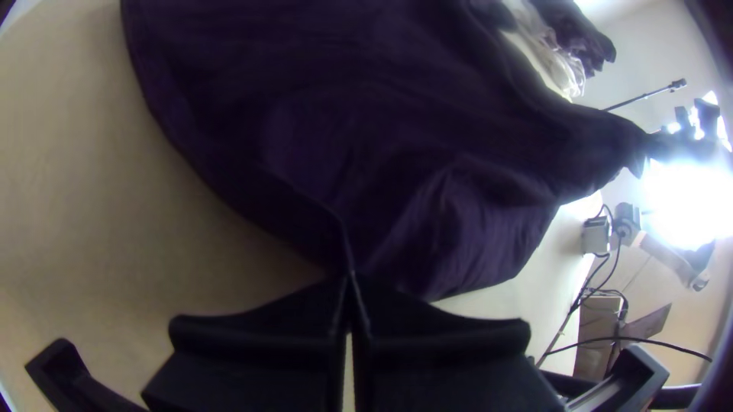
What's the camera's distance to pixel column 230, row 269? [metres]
0.146
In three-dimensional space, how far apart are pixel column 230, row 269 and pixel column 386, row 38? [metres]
0.231
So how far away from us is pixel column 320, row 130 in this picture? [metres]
0.176
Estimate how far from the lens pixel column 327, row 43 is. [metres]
0.182
